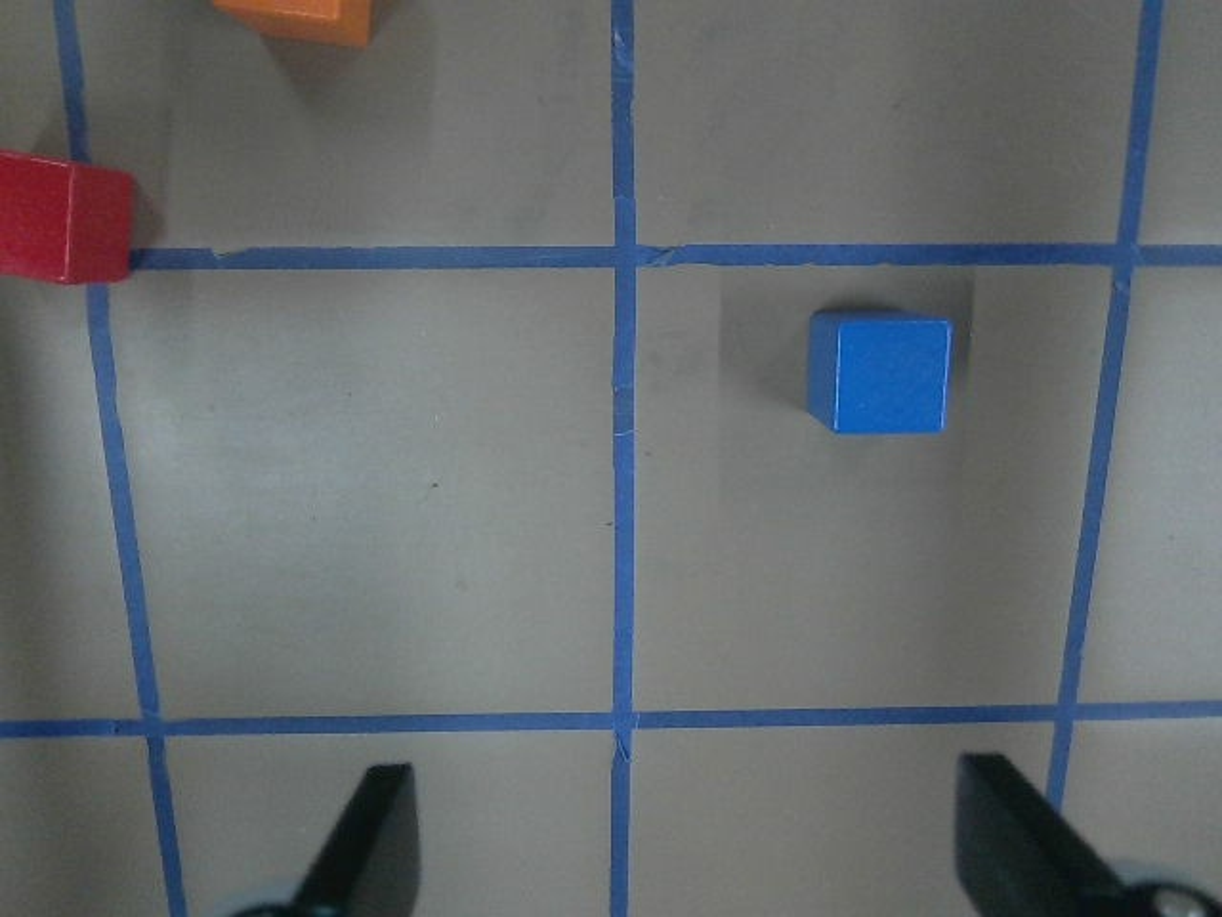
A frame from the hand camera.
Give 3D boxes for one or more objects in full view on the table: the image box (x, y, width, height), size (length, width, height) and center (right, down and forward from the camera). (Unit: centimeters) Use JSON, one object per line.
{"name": "blue cube", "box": [808, 309, 145, 125], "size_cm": [5.2, 5.1, 5.2], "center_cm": [11.7, -4.2, 40.1]}

